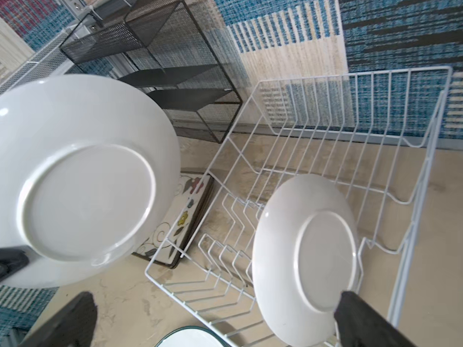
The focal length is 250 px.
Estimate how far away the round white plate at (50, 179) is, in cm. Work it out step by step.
Actual span ≈ 14.5 cm
Edges: (11, 247), (119, 81)
Span in the image = √((119 − 11)² + (247 − 81)²) = 198 px
Depth = focal length × actual span ÷ span in the image = 250 × 14.5 ÷ 198 = 18.3 cm
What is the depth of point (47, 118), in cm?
17.4
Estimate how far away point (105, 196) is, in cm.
21.2
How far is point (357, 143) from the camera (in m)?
0.495
